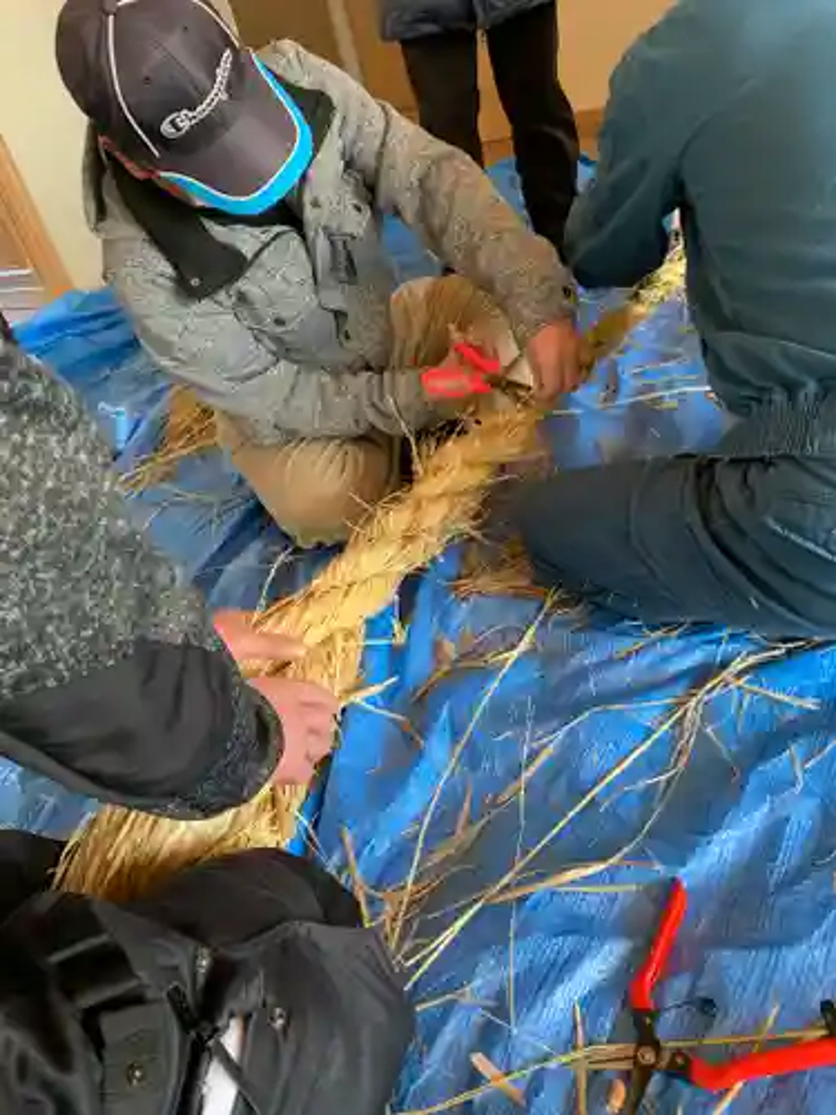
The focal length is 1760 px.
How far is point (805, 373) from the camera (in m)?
2.02
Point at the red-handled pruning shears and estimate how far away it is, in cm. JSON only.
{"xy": [469, 375], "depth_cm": 245.0}
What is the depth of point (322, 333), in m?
2.54
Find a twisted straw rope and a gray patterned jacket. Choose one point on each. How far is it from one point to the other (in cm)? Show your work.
Twisted straw rope: pixel (337, 629), depth ≈ 233.4 cm
Gray patterned jacket: pixel (333, 275), depth ≈ 250.8 cm
Difference across the image ≈ 50.0 cm
Depth difference = 250.8 - 233.4 = 17.4 cm
Distance = √(difference across the image² + depth difference²) = √(50.0² + 17.4²) = 52.9 cm
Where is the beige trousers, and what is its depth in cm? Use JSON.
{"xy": [373, 460], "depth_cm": 257.6}
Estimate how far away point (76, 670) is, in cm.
159.3
